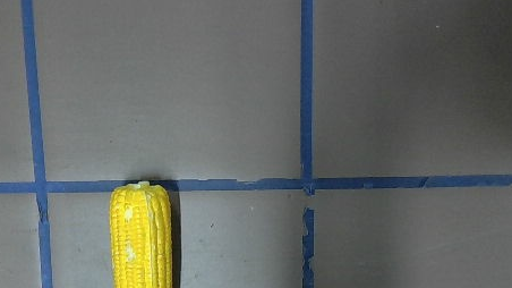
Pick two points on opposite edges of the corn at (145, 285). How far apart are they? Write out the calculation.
Actual size ≈ 4.8 cm
Edge pixels: (114, 287), (171, 285)
Apparent size = √((171 - 114)² + (287 - 285)²) = 57 px
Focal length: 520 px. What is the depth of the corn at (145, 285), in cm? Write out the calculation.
Depth = focal length · actual size / apparent size = 520 · 4.8 / 57 = 43.8 cm
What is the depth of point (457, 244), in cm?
46.8
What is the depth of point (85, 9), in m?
0.447
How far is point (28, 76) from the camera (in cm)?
45.7
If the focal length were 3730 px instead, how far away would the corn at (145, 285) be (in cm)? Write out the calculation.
Depth = focal length · actual size / apparent size = 3730 · 4.8 / 57 = 314.1 cm
